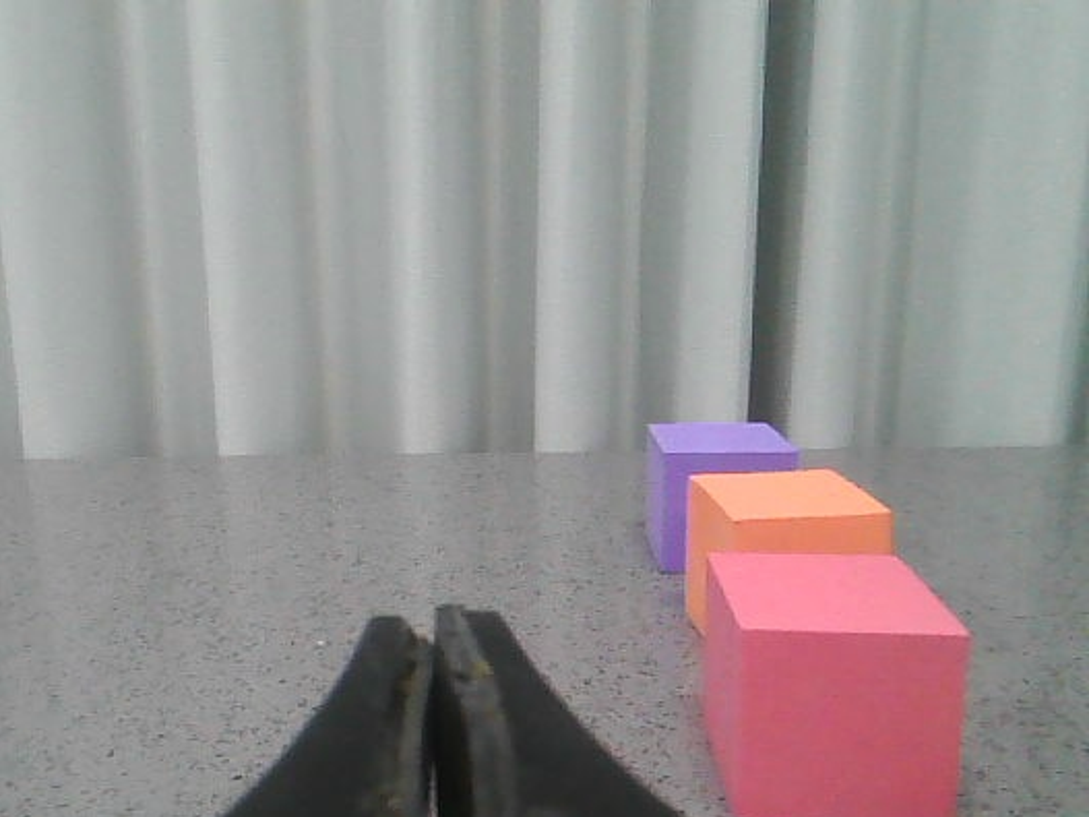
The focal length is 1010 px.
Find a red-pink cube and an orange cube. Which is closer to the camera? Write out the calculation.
Red-pink cube: pixel (833, 656), depth: about 27.5 cm
Orange cube: pixel (806, 507), depth: about 37.3 cm
Depths: 27.5 < 37.3
Closer: red-pink cube
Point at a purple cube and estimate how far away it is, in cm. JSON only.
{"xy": [697, 445], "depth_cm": 47.7}
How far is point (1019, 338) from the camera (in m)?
0.68
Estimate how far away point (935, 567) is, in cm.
47.7
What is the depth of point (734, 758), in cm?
29.1
